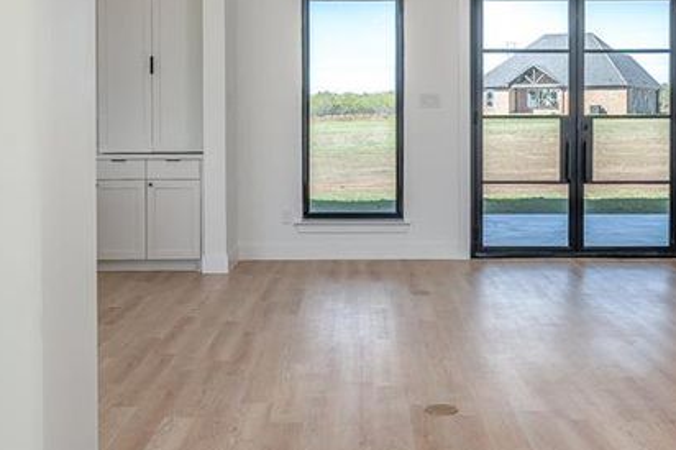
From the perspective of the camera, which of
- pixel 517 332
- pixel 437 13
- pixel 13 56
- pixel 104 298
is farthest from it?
pixel 437 13

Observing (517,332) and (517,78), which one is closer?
(517,332)

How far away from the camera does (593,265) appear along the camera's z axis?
675 cm

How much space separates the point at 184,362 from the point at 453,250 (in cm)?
325

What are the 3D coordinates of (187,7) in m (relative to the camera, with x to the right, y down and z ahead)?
(-1.11, -1.62, 6.53)

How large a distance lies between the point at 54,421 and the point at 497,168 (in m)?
5.69

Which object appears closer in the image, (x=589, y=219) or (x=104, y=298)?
(x=104, y=298)

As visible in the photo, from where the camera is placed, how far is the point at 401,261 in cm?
697

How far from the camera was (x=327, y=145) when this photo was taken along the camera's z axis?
22.9 ft

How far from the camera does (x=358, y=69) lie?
6939mm

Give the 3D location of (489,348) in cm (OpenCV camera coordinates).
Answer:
(75, 60, 445)

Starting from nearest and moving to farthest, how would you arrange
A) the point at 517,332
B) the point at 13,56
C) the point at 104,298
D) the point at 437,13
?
the point at 13,56 → the point at 517,332 → the point at 104,298 → the point at 437,13

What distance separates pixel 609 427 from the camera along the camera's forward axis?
10.8ft

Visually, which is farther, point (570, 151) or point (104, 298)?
point (570, 151)

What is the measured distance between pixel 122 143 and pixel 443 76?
8.23 feet

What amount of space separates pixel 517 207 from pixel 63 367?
18.7ft

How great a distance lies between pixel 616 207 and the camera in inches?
277

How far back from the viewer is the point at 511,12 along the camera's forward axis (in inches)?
271

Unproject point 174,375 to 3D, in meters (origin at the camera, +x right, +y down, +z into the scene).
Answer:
(-0.72, 0.65, 4.03)

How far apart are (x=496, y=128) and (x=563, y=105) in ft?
1.84

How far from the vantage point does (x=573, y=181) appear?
699 centimetres

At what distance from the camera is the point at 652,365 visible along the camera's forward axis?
4113 mm

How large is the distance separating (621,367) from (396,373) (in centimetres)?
103
